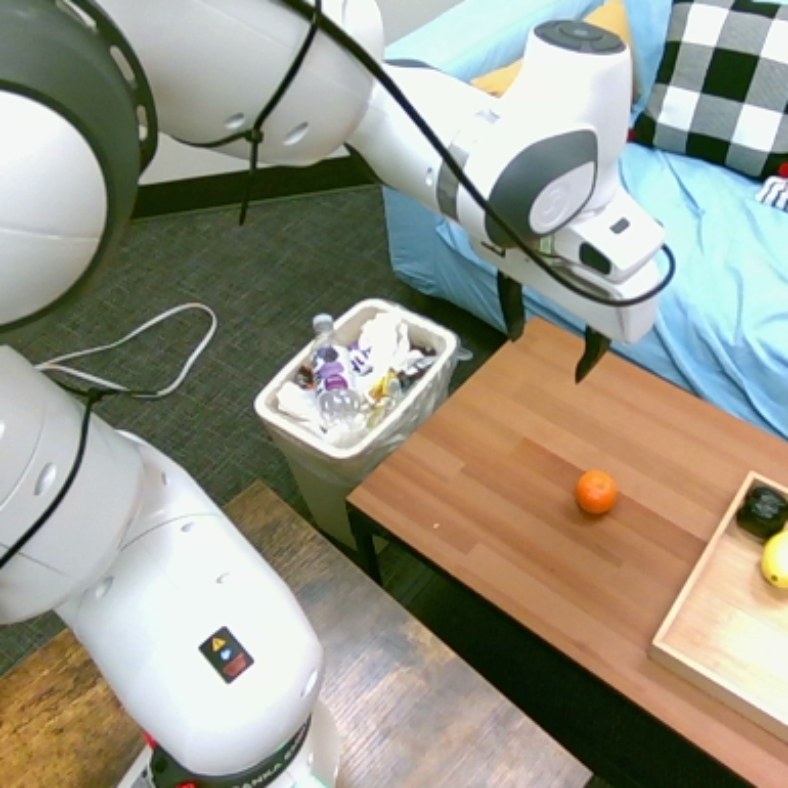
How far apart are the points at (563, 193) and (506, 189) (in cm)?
5.1
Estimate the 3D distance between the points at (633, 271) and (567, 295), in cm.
8.3
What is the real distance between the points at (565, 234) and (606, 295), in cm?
7.3
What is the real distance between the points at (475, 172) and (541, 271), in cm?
20.7
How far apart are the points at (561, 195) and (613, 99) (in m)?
0.086
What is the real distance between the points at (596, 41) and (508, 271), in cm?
27.1
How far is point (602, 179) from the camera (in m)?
0.660
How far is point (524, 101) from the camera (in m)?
0.578
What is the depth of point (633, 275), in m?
0.688
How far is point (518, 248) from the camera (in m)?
0.770
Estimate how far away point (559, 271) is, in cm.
74.5
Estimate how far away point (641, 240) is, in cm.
67.8
